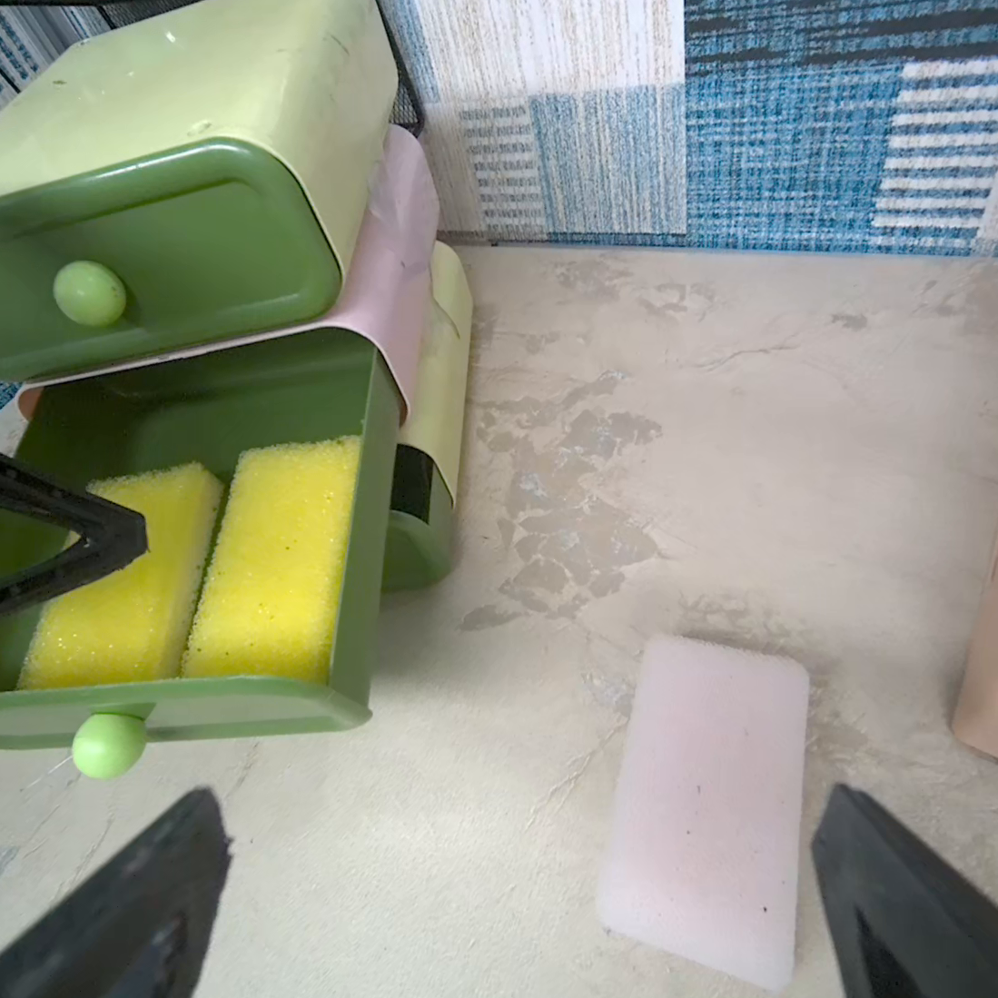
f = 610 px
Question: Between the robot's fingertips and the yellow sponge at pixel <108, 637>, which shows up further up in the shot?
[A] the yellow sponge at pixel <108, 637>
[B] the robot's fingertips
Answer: A

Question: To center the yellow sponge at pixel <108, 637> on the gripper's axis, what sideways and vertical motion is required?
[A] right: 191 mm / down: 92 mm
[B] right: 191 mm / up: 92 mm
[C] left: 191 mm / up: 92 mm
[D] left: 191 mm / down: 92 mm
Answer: D

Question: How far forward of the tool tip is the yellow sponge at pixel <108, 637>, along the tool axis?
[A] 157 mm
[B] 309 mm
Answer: A

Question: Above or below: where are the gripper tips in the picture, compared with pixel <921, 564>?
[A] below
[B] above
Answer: A

